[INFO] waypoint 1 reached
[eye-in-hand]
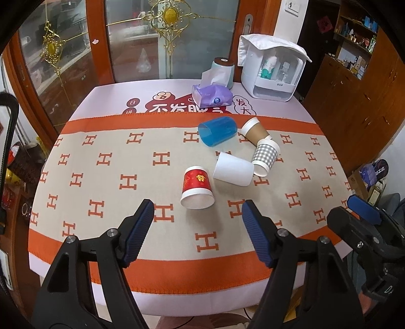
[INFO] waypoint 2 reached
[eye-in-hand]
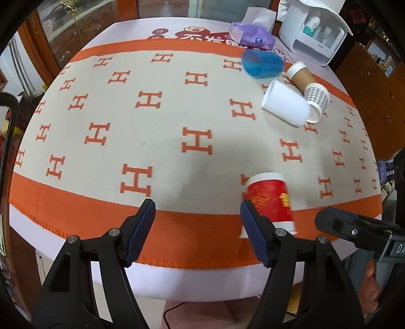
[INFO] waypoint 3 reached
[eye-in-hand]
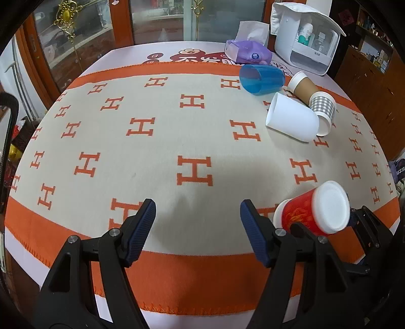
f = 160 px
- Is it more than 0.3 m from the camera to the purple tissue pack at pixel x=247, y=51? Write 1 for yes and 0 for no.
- 1
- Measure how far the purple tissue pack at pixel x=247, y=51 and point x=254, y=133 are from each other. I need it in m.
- 0.330 m.
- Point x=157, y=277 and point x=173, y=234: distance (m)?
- 0.059 m.
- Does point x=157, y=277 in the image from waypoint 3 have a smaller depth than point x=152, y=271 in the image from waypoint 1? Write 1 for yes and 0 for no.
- 1
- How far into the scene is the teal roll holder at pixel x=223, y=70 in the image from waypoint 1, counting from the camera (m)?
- 0.502 m.
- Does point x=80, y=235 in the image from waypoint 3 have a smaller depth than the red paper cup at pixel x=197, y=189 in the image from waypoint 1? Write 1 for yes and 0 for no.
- 1
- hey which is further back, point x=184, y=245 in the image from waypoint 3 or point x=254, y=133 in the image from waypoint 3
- Point x=254, y=133 in the image from waypoint 3.
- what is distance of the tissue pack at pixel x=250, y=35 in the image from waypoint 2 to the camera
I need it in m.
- 0.362 m.
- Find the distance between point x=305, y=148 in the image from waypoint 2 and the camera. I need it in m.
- 0.267 m.
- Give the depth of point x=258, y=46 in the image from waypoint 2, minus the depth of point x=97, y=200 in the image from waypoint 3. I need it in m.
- 0.218 m.
